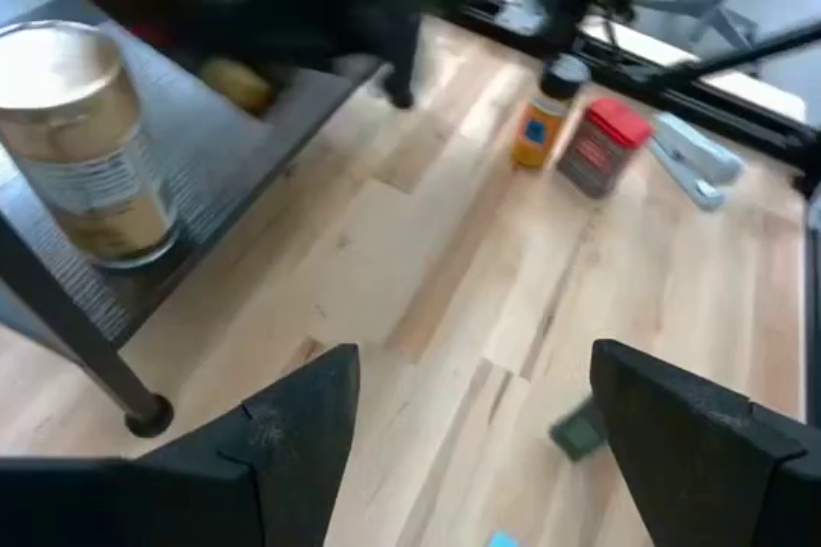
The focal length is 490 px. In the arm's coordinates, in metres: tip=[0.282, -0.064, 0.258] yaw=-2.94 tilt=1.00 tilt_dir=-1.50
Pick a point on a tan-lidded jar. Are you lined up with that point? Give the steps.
Tan-lidded jar: pixel (79, 137)
Spot straight below the gripper: (364, 544)
Gap right in the image ≈ -0.146 m
Gap up in the image ≈ 0.119 m
Image right, in the arm's axes = (cos(yaw), sin(yaw)) = (cos(-2.94), sin(-2.94)) = (-0.980, -0.200)
Image up, in the arm's axes = (-sin(yaw), cos(yaw)) = (0.200, -0.980)
Move = gap right · image right + gap up · image up = -0.146 · (-0.980, -0.200) + 0.119 · (0.200, -0.980) = (0.167, -0.087) m
Target = tip + move = (0.282, -0.064) + (0.167, -0.087) = (0.449, -0.151) m
Length of the move = √(0.167² + (-0.087)²) = 0.188 m
Lined up (within 0.02 m)? 0.188 ≥ 0.02, so no
